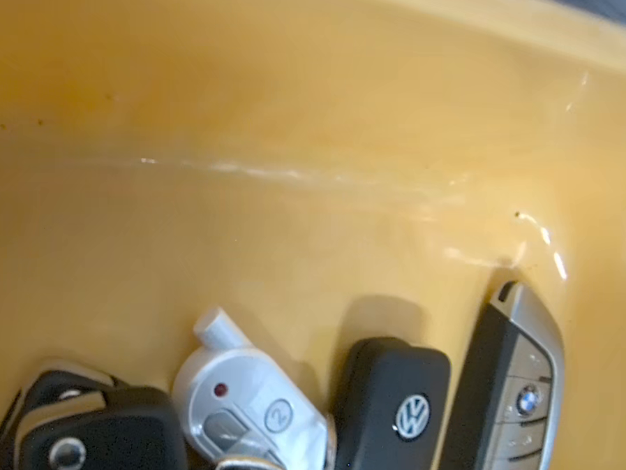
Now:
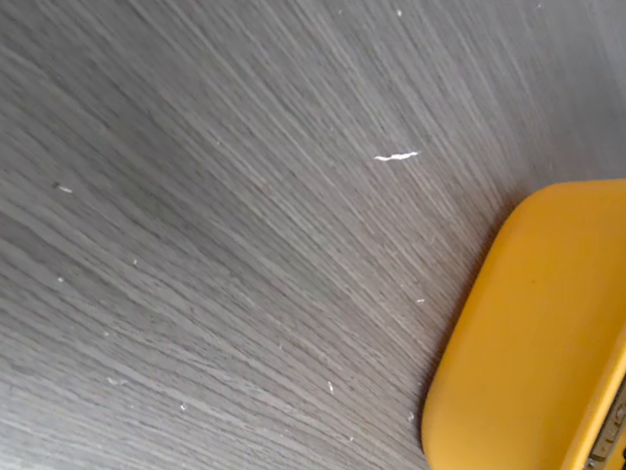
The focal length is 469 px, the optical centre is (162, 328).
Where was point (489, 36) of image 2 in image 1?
out of view
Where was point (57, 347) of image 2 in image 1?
out of view
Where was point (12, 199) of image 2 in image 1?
out of view
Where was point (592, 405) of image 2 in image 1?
moved
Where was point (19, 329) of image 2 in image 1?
out of view
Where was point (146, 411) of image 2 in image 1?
out of view
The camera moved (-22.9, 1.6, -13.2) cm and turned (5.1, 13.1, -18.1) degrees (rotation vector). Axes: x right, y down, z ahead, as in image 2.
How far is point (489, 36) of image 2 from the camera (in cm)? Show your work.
Same point in image 1: out of view, so can't triangulate
Depth by eye ≈ 18.4 cm
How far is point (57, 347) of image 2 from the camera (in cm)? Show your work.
Same point in image 1: out of view, so can't triangulate
Depth by eye ≈ 13.0 cm
